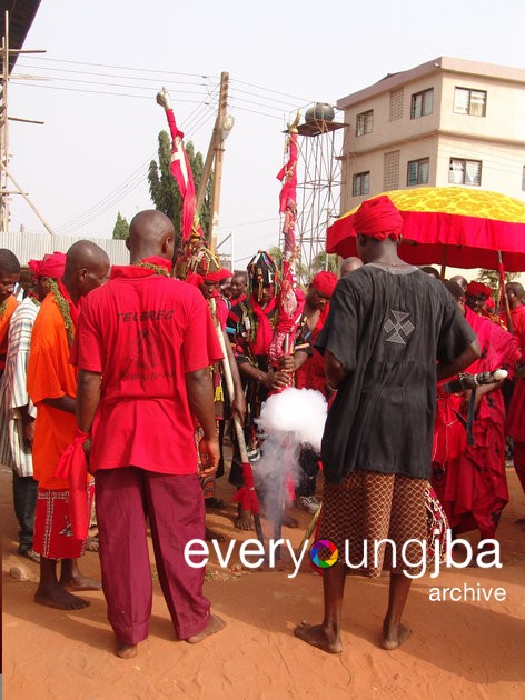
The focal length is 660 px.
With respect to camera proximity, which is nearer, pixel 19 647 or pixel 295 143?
pixel 19 647

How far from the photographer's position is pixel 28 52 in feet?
71.2

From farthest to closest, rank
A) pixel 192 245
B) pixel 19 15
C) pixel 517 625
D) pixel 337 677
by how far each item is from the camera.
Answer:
pixel 19 15
pixel 192 245
pixel 517 625
pixel 337 677

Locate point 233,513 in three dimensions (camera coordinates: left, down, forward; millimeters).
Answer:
(260, 1445, 5812)

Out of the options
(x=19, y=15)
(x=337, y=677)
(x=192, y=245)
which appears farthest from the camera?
(x=19, y=15)

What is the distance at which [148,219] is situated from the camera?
3.39m

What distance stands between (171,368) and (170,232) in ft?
2.48

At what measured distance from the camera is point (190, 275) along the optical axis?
4.80 m

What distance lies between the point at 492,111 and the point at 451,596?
29233 mm

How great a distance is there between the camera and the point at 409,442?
3.14 metres

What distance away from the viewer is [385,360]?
3109 millimetres

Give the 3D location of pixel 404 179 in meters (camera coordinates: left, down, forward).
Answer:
(-6.51, -7.84, 30.31)

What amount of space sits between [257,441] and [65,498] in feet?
6.64

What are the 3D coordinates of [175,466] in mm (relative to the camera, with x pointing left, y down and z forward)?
(424, 565, 3205)

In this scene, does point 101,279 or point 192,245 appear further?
point 192,245

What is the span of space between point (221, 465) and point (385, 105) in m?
28.2

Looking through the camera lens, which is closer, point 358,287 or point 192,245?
point 358,287

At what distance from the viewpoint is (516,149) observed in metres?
29.9

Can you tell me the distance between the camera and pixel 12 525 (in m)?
5.43

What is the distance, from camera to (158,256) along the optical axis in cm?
337

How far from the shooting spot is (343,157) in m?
32.9

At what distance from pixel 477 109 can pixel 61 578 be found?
29.6 metres

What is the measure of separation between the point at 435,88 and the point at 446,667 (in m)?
29.0
